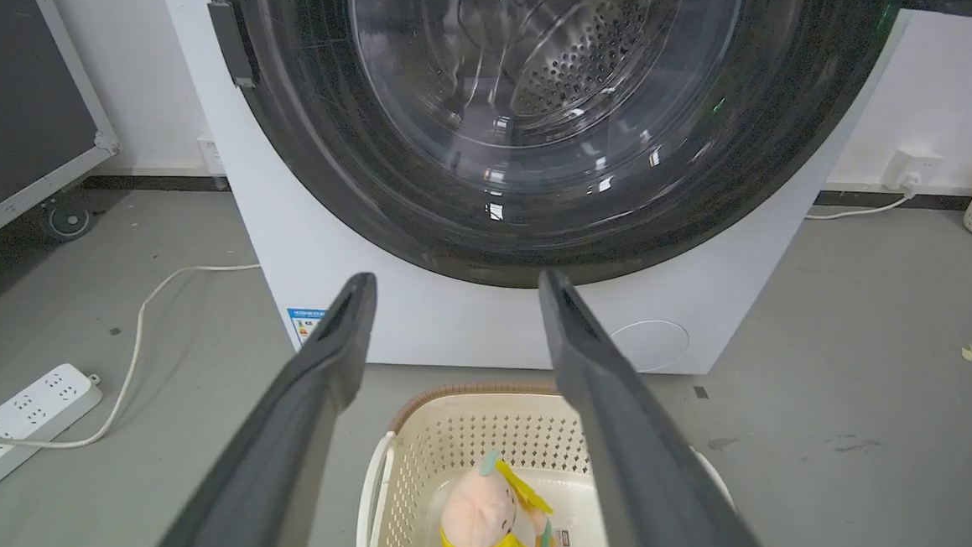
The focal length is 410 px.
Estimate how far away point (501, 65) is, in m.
0.38
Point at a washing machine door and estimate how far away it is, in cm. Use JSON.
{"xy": [573, 127], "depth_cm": 41.1}
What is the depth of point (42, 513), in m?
0.48
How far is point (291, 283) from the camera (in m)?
0.51
